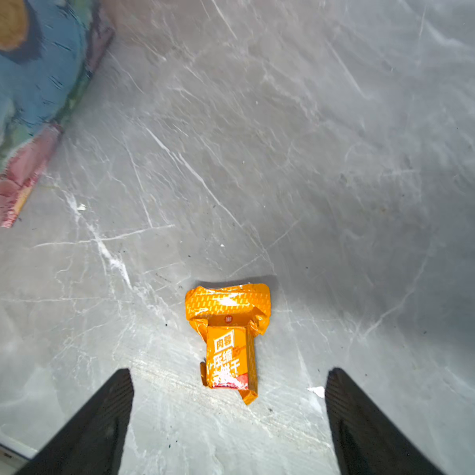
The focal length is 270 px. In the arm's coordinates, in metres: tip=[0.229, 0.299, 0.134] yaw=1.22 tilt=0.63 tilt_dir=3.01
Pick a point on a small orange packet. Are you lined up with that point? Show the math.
Small orange packet: pixel (230, 312)
Going straight down, the gripper lands at: (252, 326)
Gap right in the picture ~ -0.016 m
Gap up in the picture ~ 0.009 m
Picture right, in the arm's axes = (cos(yaw), sin(yaw)) = (cos(1.22), sin(1.22)) = (0.344, 0.939)
Picture up, in the arm's axes = (-sin(yaw), cos(yaw)) = (-0.939, 0.344)
Move = gap right * picture right + gap up * picture up = -0.016 * (0.344, 0.939) + 0.009 * (-0.939, 0.344) = (-0.014, -0.012) m
Target = tip + move = (0.229, 0.299) + (-0.014, -0.012) = (0.215, 0.287) m
Length of the move = sqrt((-0.014)**2 + (-0.012)**2) = 0.018 m
Lined up (within 0.02 m)? 0.018 < 0.02, so yes
